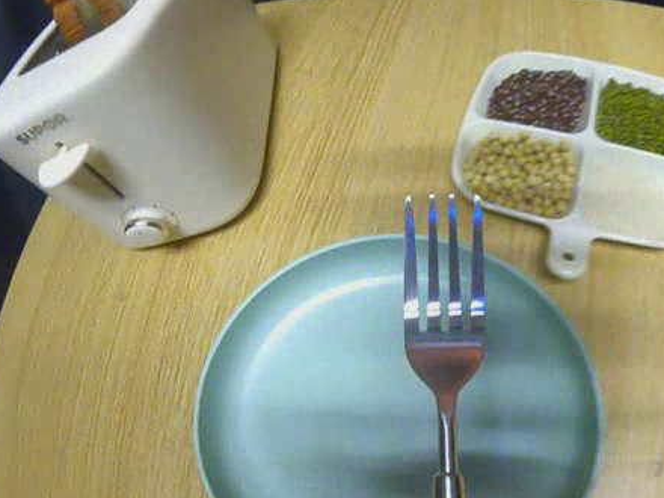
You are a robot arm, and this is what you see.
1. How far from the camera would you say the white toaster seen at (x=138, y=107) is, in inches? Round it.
9 inches
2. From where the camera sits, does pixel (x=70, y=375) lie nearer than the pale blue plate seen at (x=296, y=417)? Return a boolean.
false
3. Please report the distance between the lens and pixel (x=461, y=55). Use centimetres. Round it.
38 centimetres
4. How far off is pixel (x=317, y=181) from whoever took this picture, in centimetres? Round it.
34 centimetres
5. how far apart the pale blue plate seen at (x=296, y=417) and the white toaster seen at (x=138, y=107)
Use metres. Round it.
0.20 metres
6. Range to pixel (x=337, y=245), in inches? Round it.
10 inches
